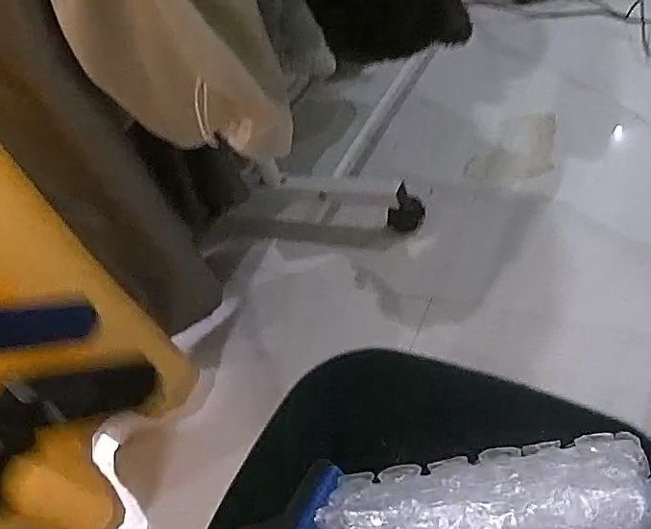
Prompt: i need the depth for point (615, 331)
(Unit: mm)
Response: 562 millimetres

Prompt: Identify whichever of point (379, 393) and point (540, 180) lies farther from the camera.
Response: Point (540, 180)

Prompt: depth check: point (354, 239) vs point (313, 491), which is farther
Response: Point (354, 239)

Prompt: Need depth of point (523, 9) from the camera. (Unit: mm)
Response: 1058 millimetres

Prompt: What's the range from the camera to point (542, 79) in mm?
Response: 886 millimetres

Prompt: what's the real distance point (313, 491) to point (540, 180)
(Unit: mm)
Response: 713 millimetres

